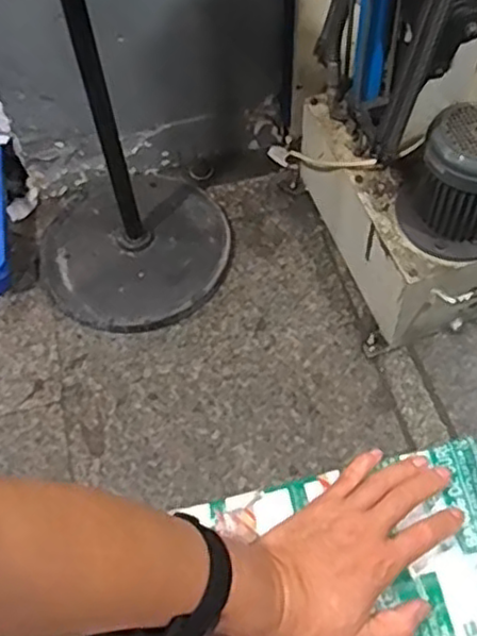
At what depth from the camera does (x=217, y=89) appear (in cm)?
154.1

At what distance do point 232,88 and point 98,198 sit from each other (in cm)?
39.3

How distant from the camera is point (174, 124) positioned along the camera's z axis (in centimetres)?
157.9

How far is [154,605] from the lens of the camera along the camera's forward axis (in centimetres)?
44.3

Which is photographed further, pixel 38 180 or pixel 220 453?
pixel 38 180

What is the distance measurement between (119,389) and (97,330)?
0.437ft

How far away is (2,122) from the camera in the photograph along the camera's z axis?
1.56m

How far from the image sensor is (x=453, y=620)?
54.9 cm

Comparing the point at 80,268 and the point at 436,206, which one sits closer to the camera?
the point at 436,206

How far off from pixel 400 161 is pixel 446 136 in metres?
0.21

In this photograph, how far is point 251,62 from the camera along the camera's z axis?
1.50 meters

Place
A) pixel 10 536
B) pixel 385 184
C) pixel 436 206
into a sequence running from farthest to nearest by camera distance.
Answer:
pixel 385 184 → pixel 436 206 → pixel 10 536

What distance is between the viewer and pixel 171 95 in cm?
151.3

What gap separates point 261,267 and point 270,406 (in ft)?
1.06

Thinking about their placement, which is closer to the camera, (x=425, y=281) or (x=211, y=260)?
(x=425, y=281)

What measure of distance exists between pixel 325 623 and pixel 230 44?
48.41 inches

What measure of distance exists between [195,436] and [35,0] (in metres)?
0.84

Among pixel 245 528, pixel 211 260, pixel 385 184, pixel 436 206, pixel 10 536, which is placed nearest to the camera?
pixel 10 536

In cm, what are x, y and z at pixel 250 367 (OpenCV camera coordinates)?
(2.7, 9.3, 142.6)

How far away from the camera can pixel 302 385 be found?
1401 millimetres

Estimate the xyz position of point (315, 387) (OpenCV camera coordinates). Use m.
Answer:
(0.153, 0.132, 1.400)

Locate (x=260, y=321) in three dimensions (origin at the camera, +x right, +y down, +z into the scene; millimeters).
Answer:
(47, 4, 1474)

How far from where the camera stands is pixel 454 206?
116.4 cm
